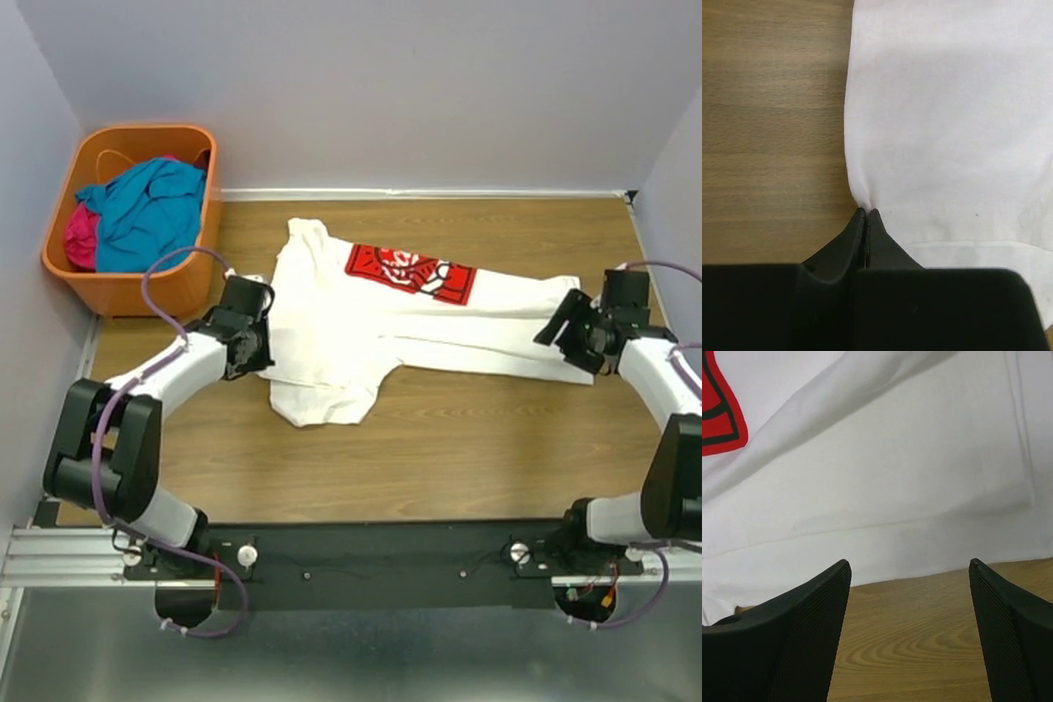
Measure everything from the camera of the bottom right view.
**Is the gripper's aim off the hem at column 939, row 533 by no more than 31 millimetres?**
No.

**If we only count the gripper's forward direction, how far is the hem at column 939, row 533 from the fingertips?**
51 millimetres.

